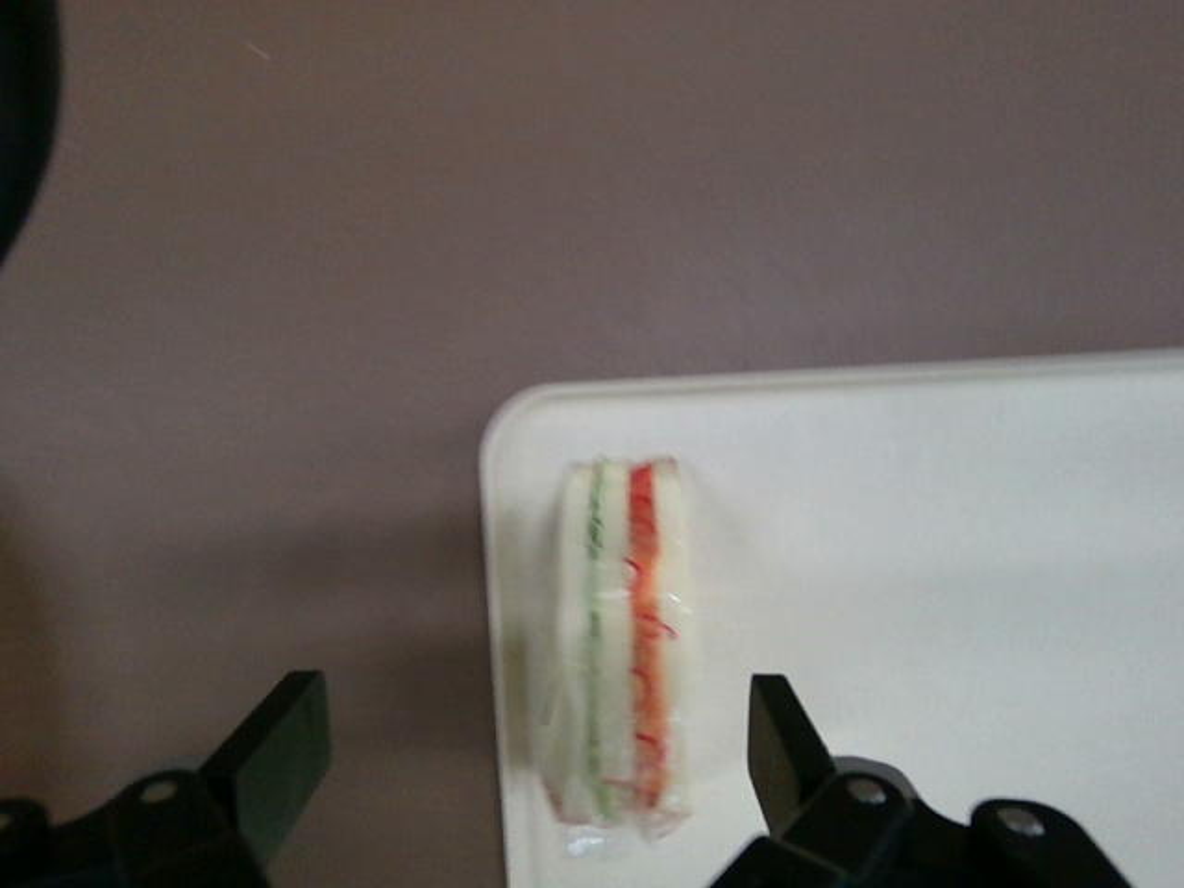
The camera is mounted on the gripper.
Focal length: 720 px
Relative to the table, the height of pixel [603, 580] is 72 millimeters.
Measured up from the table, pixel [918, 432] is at 0 millimeters.
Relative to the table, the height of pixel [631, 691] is 79 millimeters.
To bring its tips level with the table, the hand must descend 153 millimeters.
